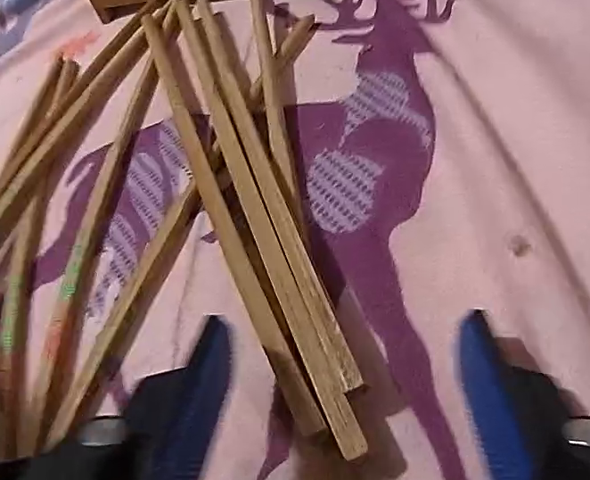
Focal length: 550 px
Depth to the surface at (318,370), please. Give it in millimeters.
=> 134 millimeters
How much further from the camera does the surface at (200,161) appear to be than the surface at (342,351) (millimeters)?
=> 47 millimeters
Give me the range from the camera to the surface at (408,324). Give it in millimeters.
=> 136 millimeters
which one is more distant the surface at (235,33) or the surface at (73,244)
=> The surface at (235,33)
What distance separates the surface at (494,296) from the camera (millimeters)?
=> 132 millimeters
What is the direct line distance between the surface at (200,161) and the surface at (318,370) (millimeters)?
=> 84 millimeters
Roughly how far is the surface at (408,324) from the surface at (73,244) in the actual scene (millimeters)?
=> 115 millimeters
